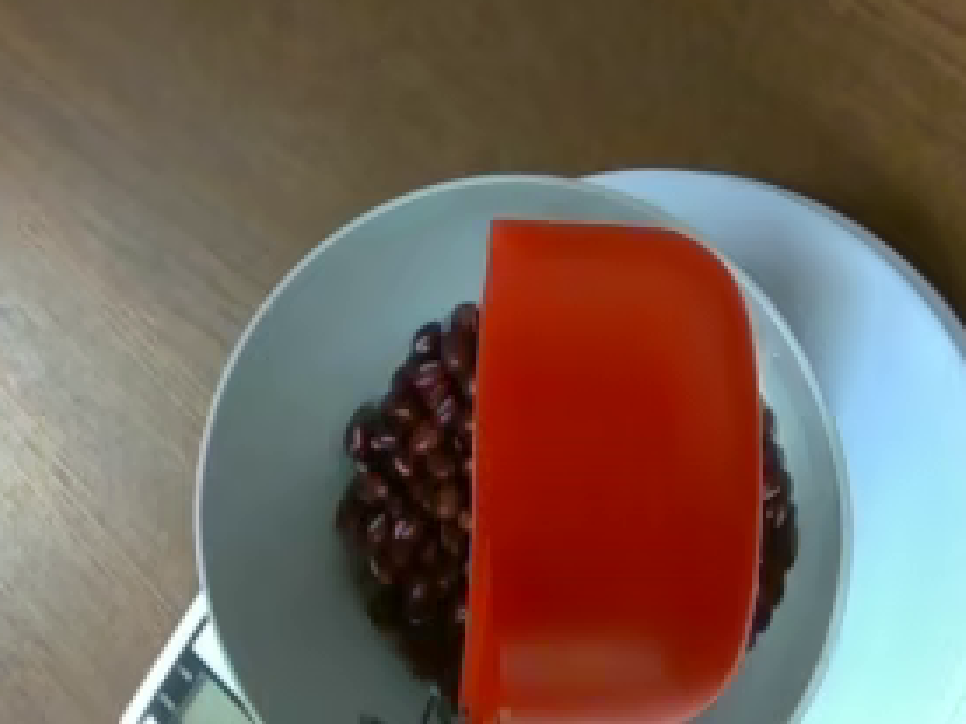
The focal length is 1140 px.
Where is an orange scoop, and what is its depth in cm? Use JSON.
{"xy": [614, 494], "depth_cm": 11.0}
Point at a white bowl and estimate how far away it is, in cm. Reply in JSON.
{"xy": [397, 267], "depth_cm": 22.1}
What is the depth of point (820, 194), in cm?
26.3
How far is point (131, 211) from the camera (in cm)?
33.4
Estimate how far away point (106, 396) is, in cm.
33.3
